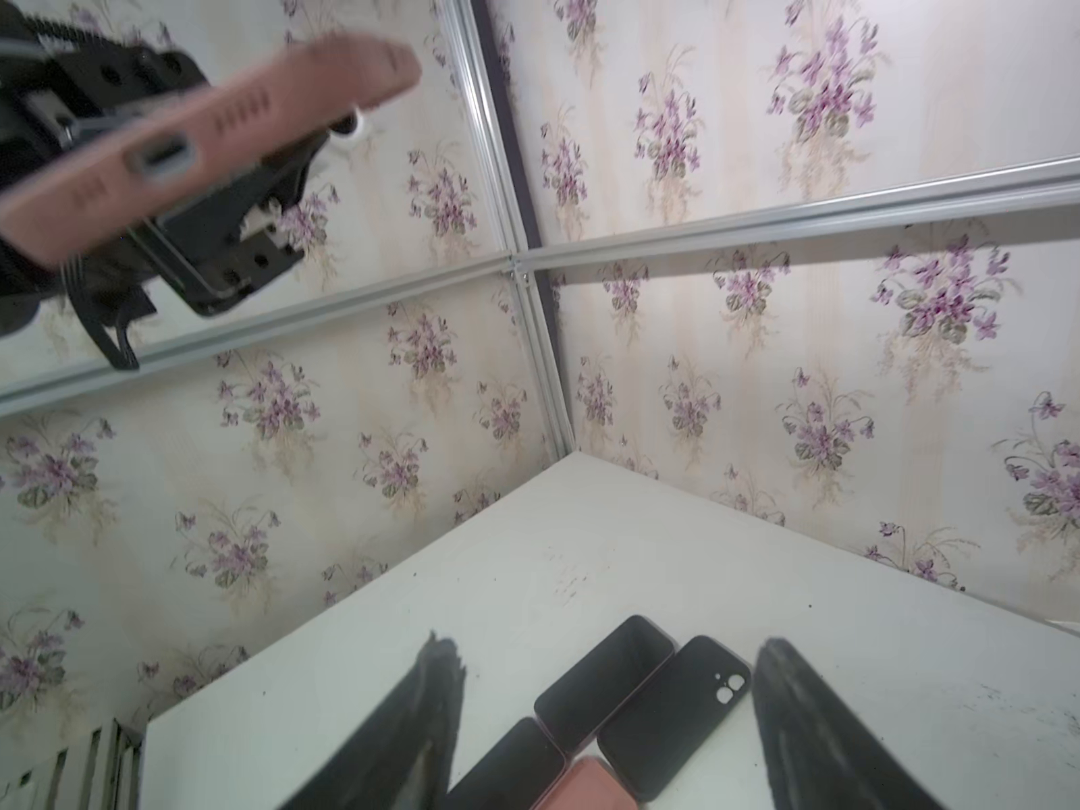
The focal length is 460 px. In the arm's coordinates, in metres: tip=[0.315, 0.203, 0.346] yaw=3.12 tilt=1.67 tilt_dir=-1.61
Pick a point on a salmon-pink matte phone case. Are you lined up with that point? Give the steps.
Salmon-pink matte phone case: pixel (67, 209)
Going straight down, the gripper lands: below the picture
Offset right in the picture ≈ -0.073 m
Offset up in the picture ≈ 0.013 m
Picture right, in the arm's axes = (cos(yaw), sin(yaw)) = (cos(3.12), sin(3.12)) = (-1.000, 0.022)
Picture up, in the arm's axes = (-sin(yaw), cos(yaw)) = (-0.022, -1.000)
Move = offset right × picture right + offset up × picture up = -0.073 × (-1.000, 0.022) + 0.013 × (-0.022, -1.000) = (0.073, -0.015) m
Target = tip + move = (0.315, 0.203) + (0.073, -0.015) = (0.388, 0.188) m
Distance to move = √(0.073² + (-0.015)²) = 0.075 m
Lined up (within 0.02 m)? 0.075 ≥ 0.02, so no
